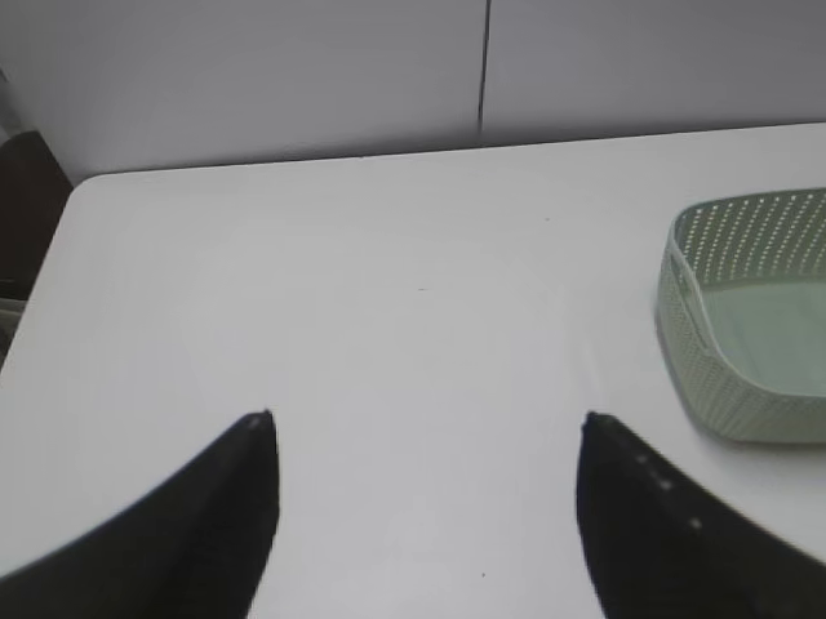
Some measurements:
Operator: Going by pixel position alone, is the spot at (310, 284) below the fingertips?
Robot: No.
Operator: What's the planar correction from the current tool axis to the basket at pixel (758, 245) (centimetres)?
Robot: 24.6 cm right; 6.0 cm down.
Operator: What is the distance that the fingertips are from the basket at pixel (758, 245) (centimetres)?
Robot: 43.3 cm.
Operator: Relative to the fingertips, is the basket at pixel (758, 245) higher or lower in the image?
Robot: Higher.
